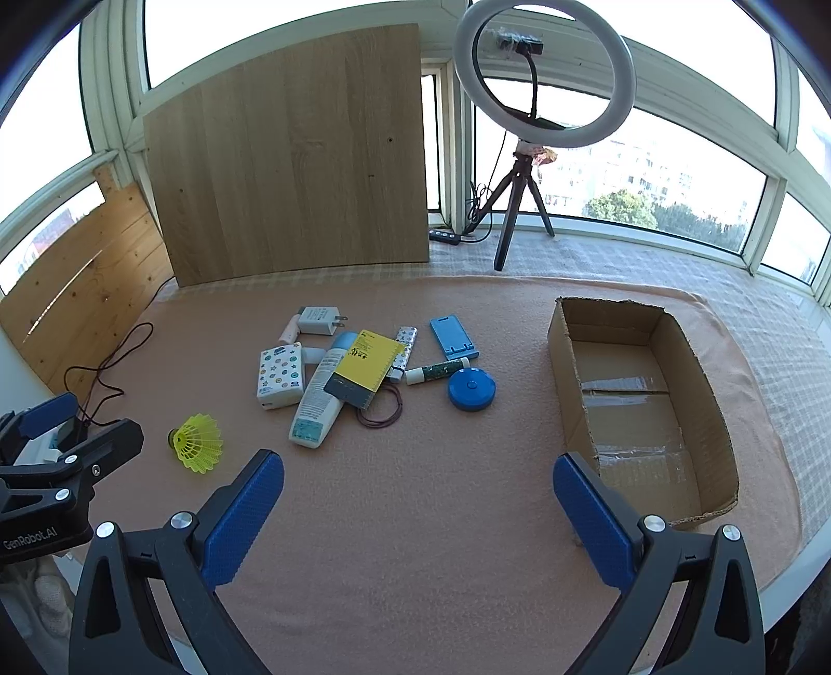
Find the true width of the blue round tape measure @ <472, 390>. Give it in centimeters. 5.0 cm
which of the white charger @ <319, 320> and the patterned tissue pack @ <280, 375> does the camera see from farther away The white charger
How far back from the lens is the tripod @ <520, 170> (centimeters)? 42.7 cm
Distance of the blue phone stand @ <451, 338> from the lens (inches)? 15.1 in
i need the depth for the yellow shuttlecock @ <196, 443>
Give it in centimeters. 30.1 cm
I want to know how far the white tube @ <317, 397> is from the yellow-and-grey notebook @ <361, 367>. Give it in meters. 0.057 m
